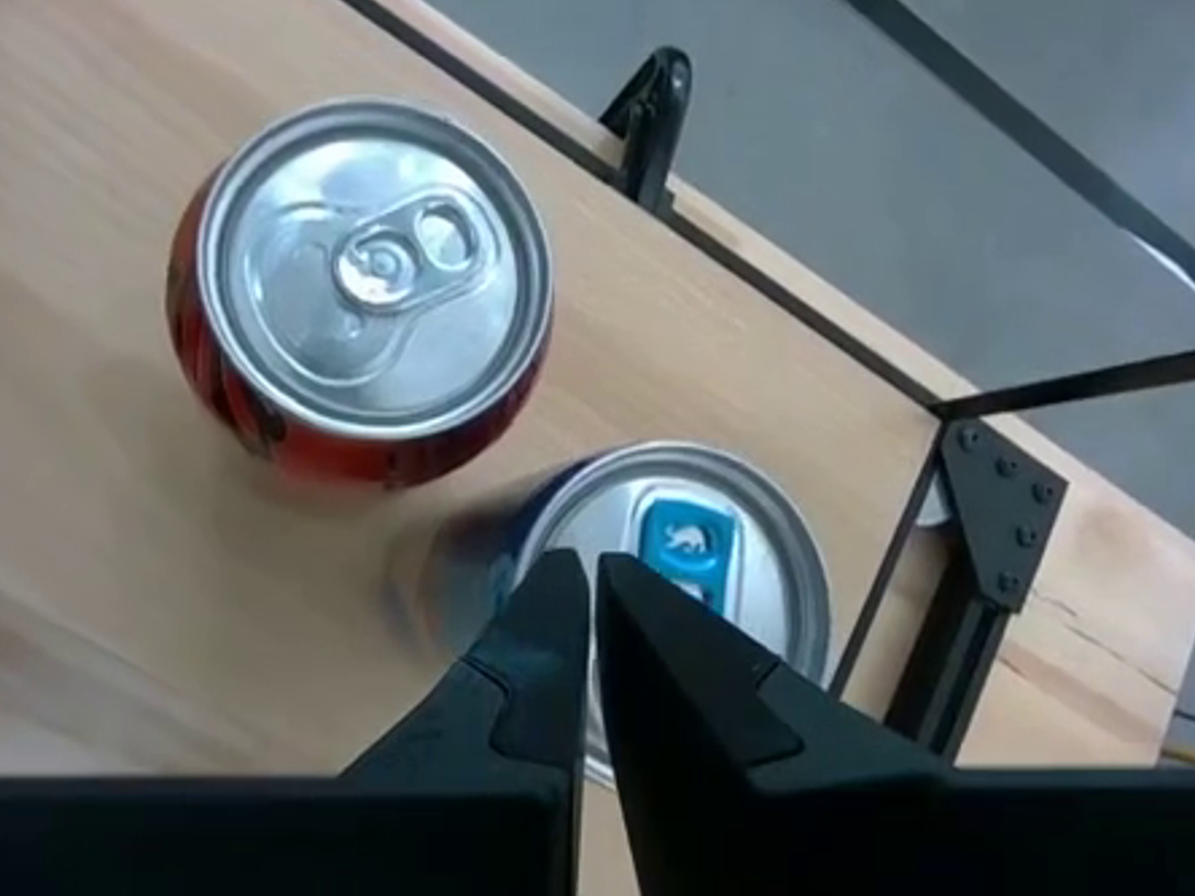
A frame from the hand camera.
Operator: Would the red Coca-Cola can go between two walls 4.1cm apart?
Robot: no
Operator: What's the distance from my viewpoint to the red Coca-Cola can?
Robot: 13.2cm
